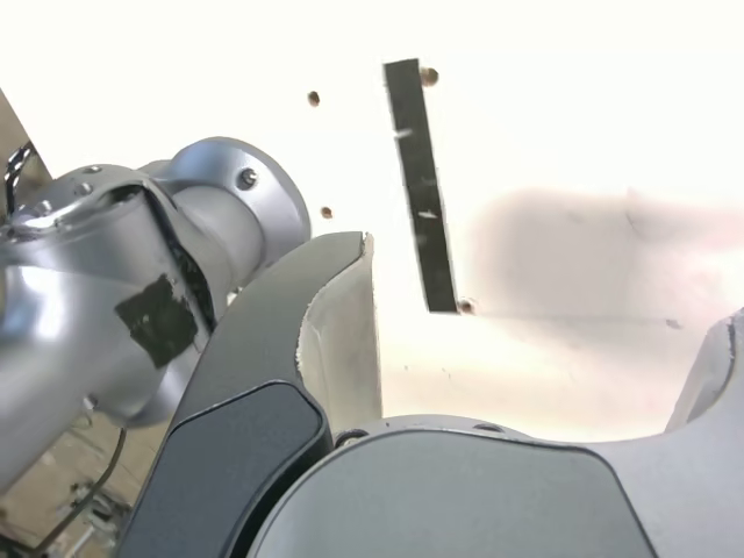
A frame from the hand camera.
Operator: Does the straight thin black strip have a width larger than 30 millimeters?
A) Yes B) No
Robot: B
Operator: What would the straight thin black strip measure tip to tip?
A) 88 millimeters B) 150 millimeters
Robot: B
